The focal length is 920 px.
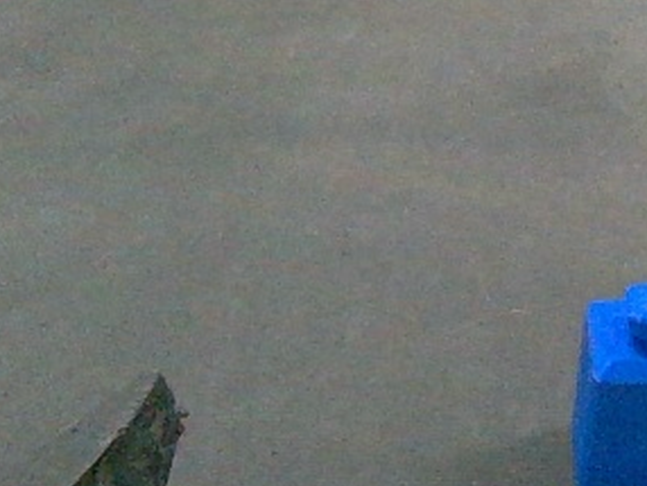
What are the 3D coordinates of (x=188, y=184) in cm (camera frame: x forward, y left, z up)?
(59.8, 8.2, 3.7)

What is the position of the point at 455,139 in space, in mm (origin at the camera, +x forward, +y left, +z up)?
(628, -91, 72)

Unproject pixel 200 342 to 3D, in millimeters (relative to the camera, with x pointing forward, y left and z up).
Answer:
(461, 57, -48)

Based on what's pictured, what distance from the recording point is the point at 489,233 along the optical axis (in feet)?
1.720

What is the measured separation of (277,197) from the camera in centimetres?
57.7

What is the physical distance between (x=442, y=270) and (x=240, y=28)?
16.36 inches

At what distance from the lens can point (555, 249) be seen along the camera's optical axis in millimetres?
505

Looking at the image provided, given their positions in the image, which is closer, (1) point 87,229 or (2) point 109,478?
(2) point 109,478

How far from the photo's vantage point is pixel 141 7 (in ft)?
2.910

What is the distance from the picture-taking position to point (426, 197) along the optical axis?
56.2 centimetres

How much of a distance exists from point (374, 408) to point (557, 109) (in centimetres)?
34.0

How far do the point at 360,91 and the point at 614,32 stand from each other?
25.9 centimetres

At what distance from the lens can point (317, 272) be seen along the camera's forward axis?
1.659 ft

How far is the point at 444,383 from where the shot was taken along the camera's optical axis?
0.421 meters

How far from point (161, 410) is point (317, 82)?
0.639 metres

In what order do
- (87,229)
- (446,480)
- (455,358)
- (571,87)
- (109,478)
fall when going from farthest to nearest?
(571,87)
(87,229)
(455,358)
(446,480)
(109,478)

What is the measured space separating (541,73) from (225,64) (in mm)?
256

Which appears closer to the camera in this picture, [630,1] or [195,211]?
[195,211]

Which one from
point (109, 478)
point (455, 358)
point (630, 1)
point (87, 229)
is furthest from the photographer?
point (630, 1)

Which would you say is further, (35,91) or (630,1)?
(630,1)

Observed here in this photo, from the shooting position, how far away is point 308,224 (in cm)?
54.5

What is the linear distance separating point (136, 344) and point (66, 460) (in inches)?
14.97

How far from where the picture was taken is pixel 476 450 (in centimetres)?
38.5
